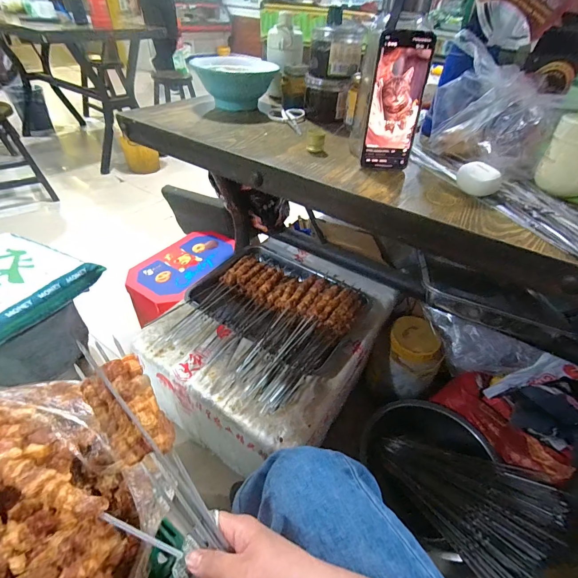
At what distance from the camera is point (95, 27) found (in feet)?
4.837

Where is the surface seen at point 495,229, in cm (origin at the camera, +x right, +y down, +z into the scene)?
(24.4, -7.1, 38.8)

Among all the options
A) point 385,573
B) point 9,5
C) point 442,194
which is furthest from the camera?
point 9,5

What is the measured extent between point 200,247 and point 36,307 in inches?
18.48

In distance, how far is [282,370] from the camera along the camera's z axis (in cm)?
61.8

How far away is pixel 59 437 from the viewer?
1.253 ft

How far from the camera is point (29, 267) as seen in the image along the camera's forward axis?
791 mm

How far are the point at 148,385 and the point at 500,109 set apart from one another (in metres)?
0.596

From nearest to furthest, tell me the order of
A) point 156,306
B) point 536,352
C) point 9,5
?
point 536,352 < point 156,306 < point 9,5

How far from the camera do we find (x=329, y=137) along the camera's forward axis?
570mm

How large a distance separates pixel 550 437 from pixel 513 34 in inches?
32.13

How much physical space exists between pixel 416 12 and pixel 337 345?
547 millimetres

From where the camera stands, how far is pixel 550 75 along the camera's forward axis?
1.806 feet

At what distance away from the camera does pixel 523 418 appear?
2.608 feet

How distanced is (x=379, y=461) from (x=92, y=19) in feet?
6.790

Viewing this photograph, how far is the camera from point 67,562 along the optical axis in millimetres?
346

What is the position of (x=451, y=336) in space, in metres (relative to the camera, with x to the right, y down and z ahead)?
(0.400, 0.116, 0.805)

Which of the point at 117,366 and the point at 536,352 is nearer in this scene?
the point at 117,366

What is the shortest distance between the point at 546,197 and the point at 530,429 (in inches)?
24.43

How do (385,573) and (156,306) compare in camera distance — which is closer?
(385,573)

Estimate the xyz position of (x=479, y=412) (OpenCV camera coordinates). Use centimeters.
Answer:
(47.4, 30.7, 81.6)

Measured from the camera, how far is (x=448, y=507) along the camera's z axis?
0.695 meters

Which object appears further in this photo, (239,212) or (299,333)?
(239,212)
